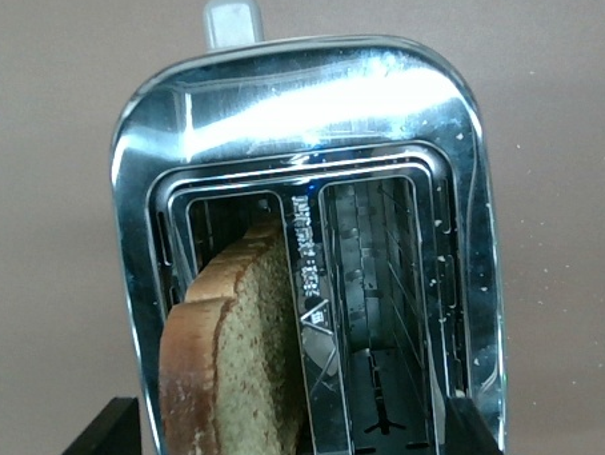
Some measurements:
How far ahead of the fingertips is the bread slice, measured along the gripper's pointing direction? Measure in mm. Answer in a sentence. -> To be level with the bread slice, the gripper must still advance 17 mm.
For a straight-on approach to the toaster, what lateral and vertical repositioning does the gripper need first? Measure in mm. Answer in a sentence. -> The planar move that aligns the end effector with the toaster is 18 mm right and 87 mm up.
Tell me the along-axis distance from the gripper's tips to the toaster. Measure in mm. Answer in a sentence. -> Counting only the direction the gripper points, the toaster is ahead of the jaw tips by 38 mm.
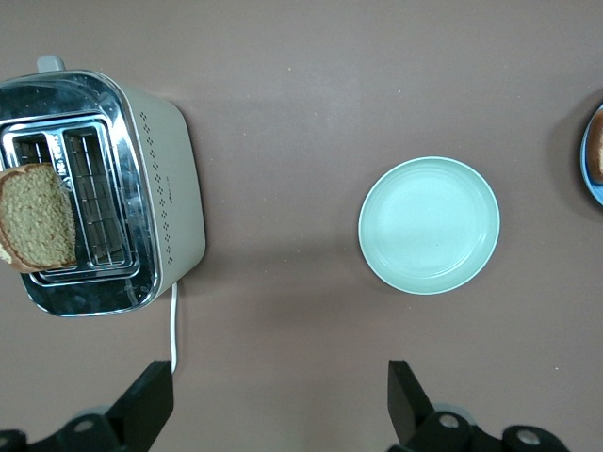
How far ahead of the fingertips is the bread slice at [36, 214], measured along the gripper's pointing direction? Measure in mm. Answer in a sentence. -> To be level with the bread slice at [36, 214], the gripper must still advance 198 mm.
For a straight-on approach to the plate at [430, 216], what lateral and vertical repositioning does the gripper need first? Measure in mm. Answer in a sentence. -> The planar move that aligns the end effector with the plate at [430, 216] is 193 mm right and 50 mm up.
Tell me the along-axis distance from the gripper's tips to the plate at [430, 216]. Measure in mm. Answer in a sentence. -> Counting only the direction the gripper points, the plate at [430, 216] is ahead of the jaw tips by 374 mm.
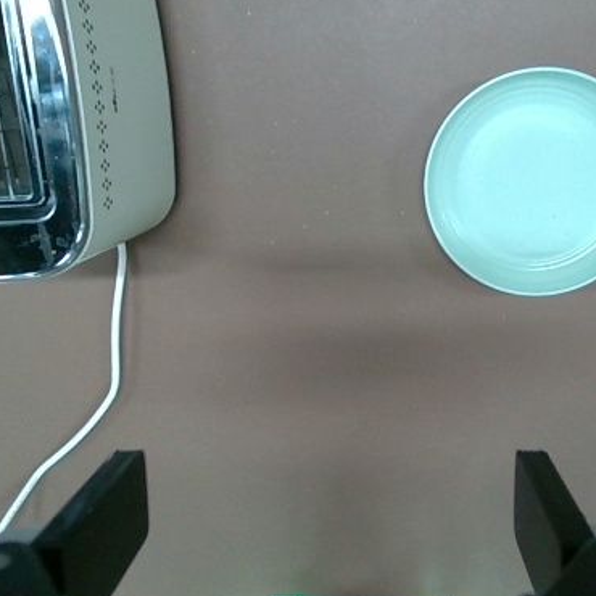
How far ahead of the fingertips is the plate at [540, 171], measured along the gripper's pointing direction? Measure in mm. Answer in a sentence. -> To be level with the plate at [540, 171], the gripper must still advance 399 mm.
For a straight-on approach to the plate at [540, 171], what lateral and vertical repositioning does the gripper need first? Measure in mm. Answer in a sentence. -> The planar move that aligns the end effector with the plate at [540, 171] is 159 mm right and 78 mm up.
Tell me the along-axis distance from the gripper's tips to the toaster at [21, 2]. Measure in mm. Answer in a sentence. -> Counting only the direction the gripper points, the toaster is ahead of the jaw tips by 227 mm.
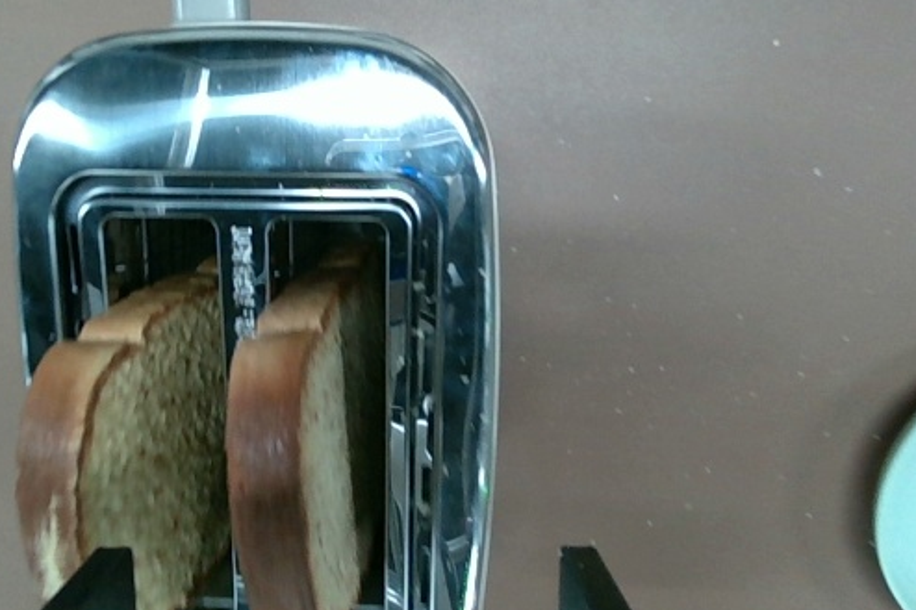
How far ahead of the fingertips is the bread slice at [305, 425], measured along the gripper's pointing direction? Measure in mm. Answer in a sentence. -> To be level with the bread slice at [305, 425], the gripper must still advance 28 mm.
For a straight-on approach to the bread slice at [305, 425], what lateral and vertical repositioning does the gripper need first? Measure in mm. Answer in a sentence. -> The planar move that aligns the end effector with the bread slice at [305, 425] is 14 mm left and 24 mm up.
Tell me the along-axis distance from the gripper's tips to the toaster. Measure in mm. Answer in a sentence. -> Counting only the direction the gripper points, the toaster is ahead of the jaw tips by 54 mm.
